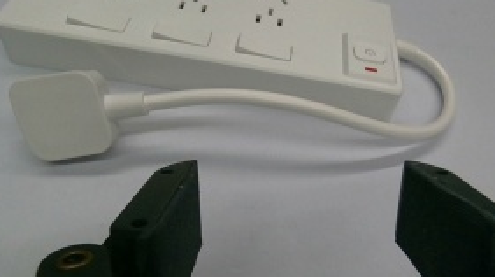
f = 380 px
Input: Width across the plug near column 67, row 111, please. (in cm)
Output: Just about 3.5 centimeters.
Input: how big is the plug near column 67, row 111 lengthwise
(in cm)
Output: Around 5.2 centimeters, longest side.
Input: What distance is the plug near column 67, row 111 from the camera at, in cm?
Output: About 16.0 centimeters.
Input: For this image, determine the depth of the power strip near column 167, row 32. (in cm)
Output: Approximately 19.8 centimeters.
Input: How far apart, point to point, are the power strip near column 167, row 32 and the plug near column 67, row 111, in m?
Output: Around 0.070 meters.
